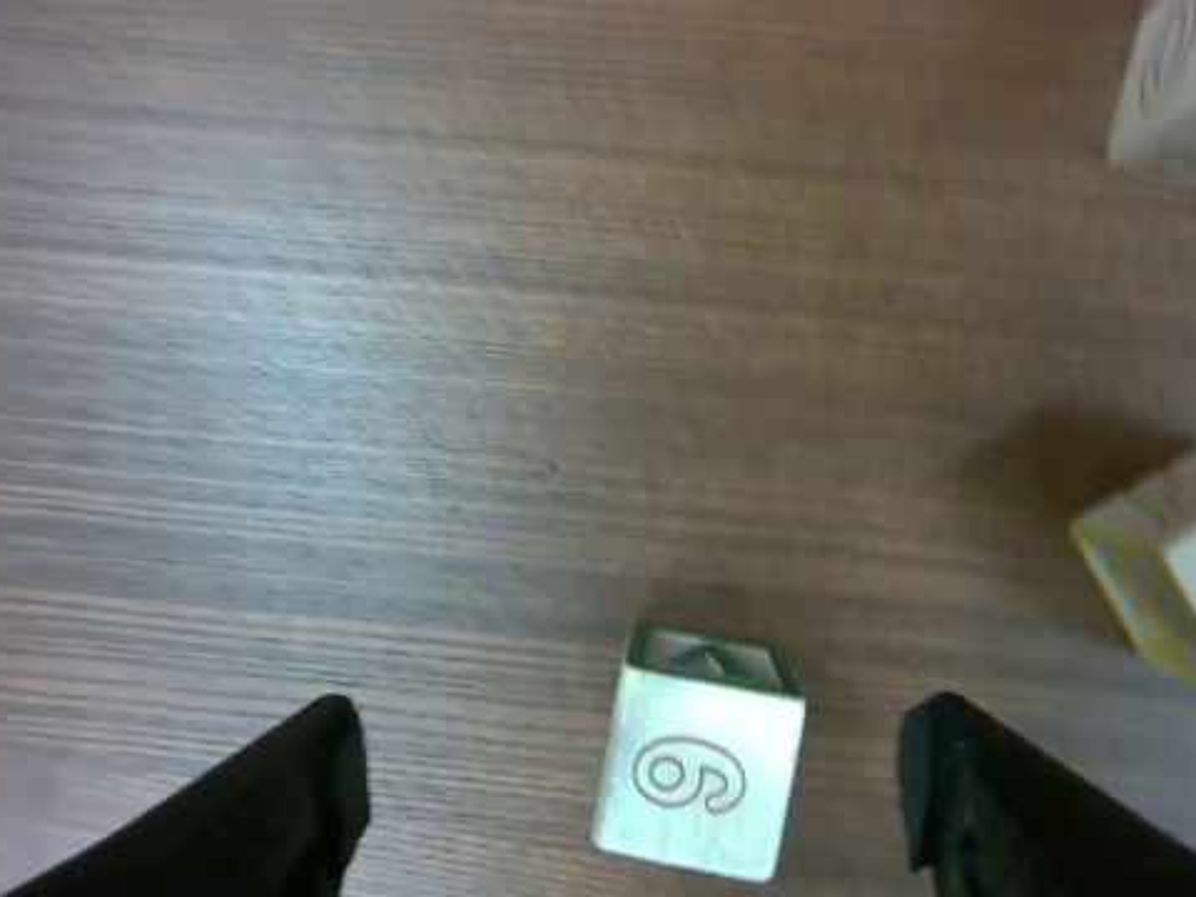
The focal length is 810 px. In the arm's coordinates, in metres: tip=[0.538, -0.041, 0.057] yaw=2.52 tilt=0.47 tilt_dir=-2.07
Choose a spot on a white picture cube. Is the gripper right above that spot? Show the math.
White picture cube: at (708, 711)
Spot straight below the gripper: (657, 661)
Gap right in the image ≈ 0.008 m
Gap up in the image ≈ -0.006 m
Image right, in the arm's axes = (cos(yaw), sin(yaw)) = (cos(2.52), sin(2.52)) = (-0.813, 0.582)
Image up, in the arm's axes = (-sin(yaw), cos(yaw)) = (-0.582, -0.813)
Move = gap right × image right + gap up × image up = 0.008 × (-0.813, 0.582) + (-0.006) × (-0.582, -0.813) = (-0.003, 0.010) m
Goal = tip + move = (0.538, -0.041) + (-0.003, 0.010) = (0.535, -0.031) m
Distance to move = √((-0.003)² + 0.010²) = 0.010 m
Lined up (within 0.02 m)? 0.010 < 0.02, so yes
